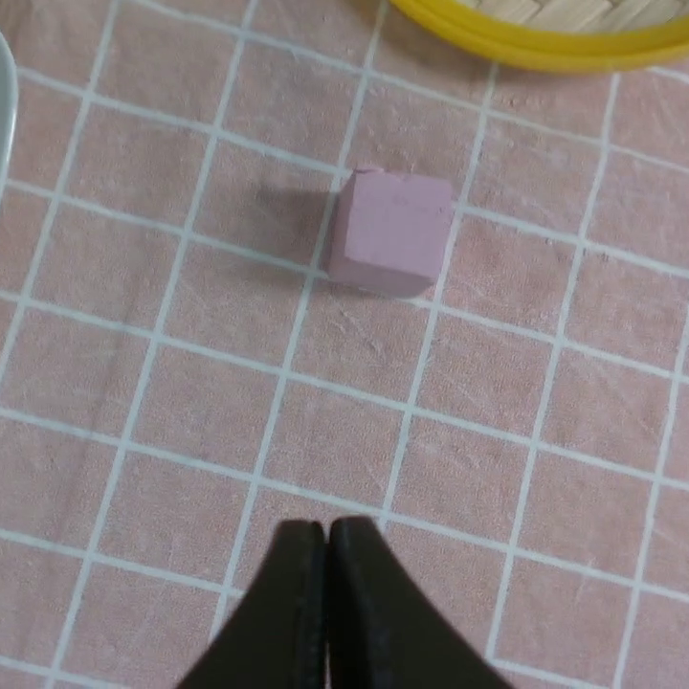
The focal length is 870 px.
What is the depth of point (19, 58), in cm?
32.1
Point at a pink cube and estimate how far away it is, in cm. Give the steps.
Location: (396, 207)
Edge pixels: (380, 293), (400, 175)
Size in pixels = √((400 − 380)² + (293 − 175)²) = 120 px
Real size ≈ 4.2 cm
Distance = focal length × real size ÷ size in pixels = 870 × 4.2 ÷ 120 = 30.4 cm
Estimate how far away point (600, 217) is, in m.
0.336
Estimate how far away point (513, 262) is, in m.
0.332
